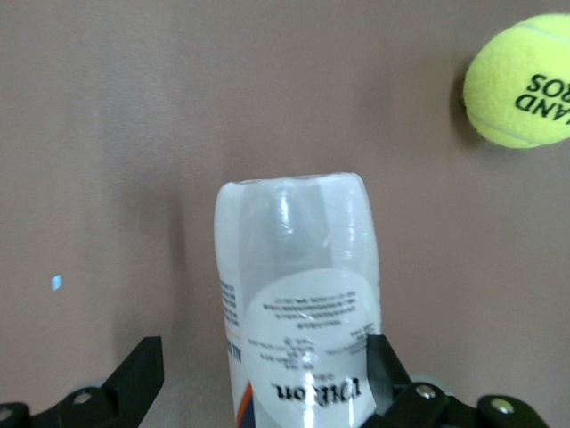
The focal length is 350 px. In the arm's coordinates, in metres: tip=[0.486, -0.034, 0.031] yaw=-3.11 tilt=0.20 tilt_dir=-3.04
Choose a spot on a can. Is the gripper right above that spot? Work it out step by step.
Can: at (297, 294)
Going straight down, the gripper lands at: (264, 341)
Error right in the image: about 0.010 m
Error up in the image: about 0.033 m
Image right, in the arm's axes = (cos(yaw), sin(yaw)) = (cos(-3.11), sin(-3.11)) = (-1.000, -0.032)
Image up, in the arm's axes = (-sin(yaw), cos(yaw)) = (0.032, -1.000)
Move = error right * image right + error up * image up = 0.010 * (-1.000, -0.032) + 0.033 * (0.032, -1.000) = (-0.009, -0.033) m
New position = tip + move = (0.486, -0.034) + (-0.009, -0.033) = (0.477, -0.067) m
Length of the move = sqrt((-0.009)^2 + (-0.033)^2) = 0.034 m
Lined up (within 0.02 m)? 0.034 >= 0.02, so no
